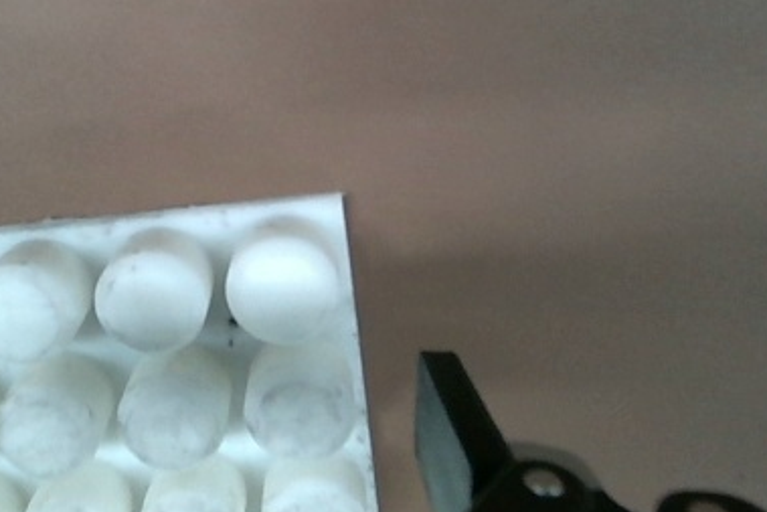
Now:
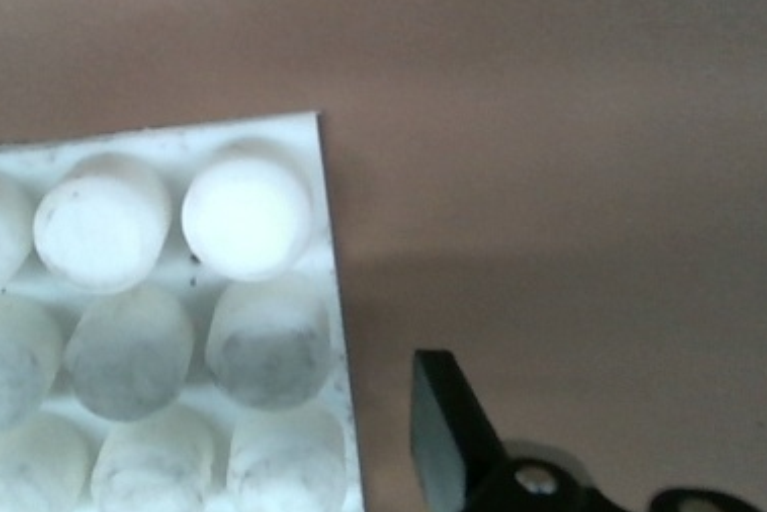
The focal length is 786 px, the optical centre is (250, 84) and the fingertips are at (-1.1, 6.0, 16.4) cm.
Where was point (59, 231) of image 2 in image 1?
[118, 300]
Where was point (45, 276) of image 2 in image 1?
[102, 338]
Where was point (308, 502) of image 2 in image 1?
out of view
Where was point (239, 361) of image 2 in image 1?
[274, 416]
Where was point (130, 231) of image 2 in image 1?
[180, 301]
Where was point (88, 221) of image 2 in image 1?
[143, 292]
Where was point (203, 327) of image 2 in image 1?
[241, 384]
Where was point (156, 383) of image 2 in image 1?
[200, 435]
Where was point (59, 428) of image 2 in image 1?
[111, 474]
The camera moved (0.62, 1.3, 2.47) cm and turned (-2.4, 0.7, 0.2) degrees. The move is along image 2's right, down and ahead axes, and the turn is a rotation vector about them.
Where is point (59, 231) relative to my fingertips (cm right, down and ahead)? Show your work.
Match in image 1: (118, 300)
Lens distortion: small
Corrected for the turn = (118, 300) rotated by (2.4, -0.7, -0.2) degrees = (110, 266)
Disparity in x = 110 - 59 = 51 px
Pixels from centre = 110 - 250 = -140 px
Depth = (focal length × move right - pixels from centre × move ahead) / disparity = (786 × 0.62 - (-140) × 2.47) / 51 = (487.32 - (-345.8)) / 51 = 833.12 / 51 = 16.3 cm
Right of the camera = (x - centre x) × depth / focal length = (59 - 250) × 16.3 / 786 = -4.0 cm
Down from the camera = (y - centre y) × depth / focal length = (231 - 84) × 16.3 / 786 = 3.0 cm
From the fingertips = (right, down, depth) - fingertips = (-4.0, 3.0, 16.3) - (-1.1, 6.0, 16.4) = (-2.9, -3.0, -0.1) cm
Between the fingers? no
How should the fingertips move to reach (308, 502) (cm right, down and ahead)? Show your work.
Match in image 1: out of view, so can't triangulate
Estimated depth ≈ 17.3 cm
Right of the camera = (x - centre x) × depth / focal length = (308 - 250) × 17.3 / 786 = 1.3 cm
Down from the camera = (y - centre y) × depth / focal length = (502 - 84) × 17.3 / 786 = 9.2 cm
From the fingertips = (right, down, depth) - fingertips = (1.3, 9.2, 17.3) - (-1.1, 6.0, 16.4) = (2.4, 3.2, 0.9) cm
Between the fingers? no
